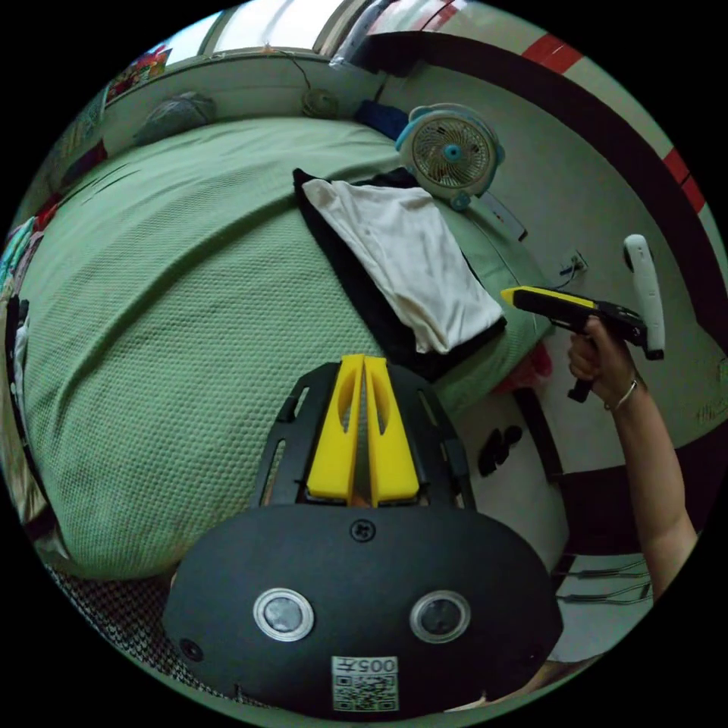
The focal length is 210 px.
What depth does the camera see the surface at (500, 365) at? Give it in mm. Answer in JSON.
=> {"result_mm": 384}
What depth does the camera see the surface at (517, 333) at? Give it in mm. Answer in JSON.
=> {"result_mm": 417}
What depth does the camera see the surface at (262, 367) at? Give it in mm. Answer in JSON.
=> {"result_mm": 198}
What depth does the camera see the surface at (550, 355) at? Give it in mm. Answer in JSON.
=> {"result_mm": 843}
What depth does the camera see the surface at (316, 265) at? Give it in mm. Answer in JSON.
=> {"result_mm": 254}
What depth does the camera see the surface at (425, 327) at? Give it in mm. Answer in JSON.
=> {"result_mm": 246}
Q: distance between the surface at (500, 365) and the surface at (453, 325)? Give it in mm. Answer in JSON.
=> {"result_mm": 188}
